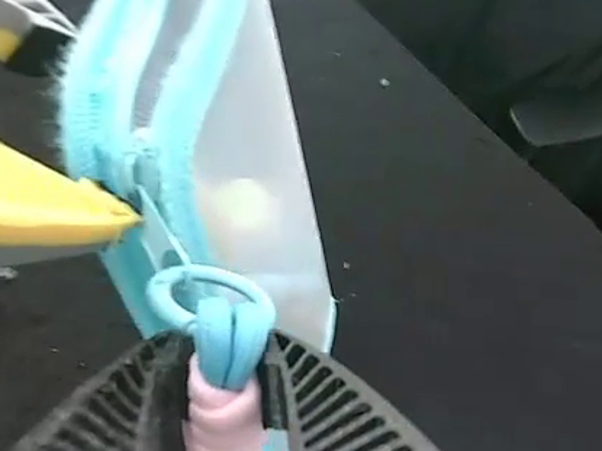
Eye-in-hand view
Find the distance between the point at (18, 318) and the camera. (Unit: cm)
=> 27.7
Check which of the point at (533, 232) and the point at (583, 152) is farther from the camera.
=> point at (583, 152)
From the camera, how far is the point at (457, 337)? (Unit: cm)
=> 36.1
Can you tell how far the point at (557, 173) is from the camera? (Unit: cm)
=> 85.7
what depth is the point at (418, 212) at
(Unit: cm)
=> 40.6
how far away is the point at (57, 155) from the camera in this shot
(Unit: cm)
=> 33.2
